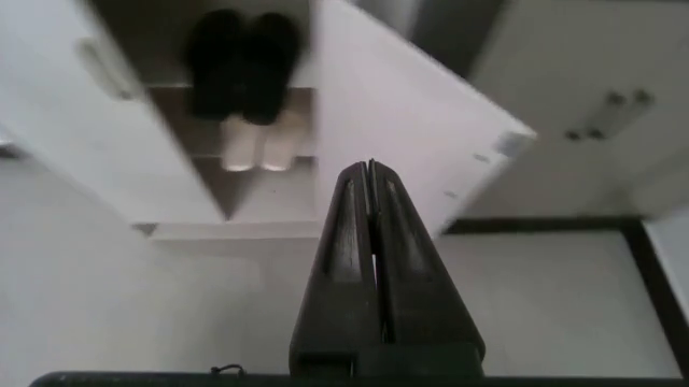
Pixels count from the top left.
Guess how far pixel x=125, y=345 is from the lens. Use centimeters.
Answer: 103.1
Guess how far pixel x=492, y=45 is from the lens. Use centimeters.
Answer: 47.5
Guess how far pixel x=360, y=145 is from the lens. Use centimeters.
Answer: 57.3
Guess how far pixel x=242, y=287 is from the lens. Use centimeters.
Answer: 112.0
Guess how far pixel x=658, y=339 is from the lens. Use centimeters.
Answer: 112.4
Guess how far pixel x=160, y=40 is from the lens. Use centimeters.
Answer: 65.8
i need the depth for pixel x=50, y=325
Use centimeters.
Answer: 104.0
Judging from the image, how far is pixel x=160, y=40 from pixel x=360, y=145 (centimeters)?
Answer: 43.2
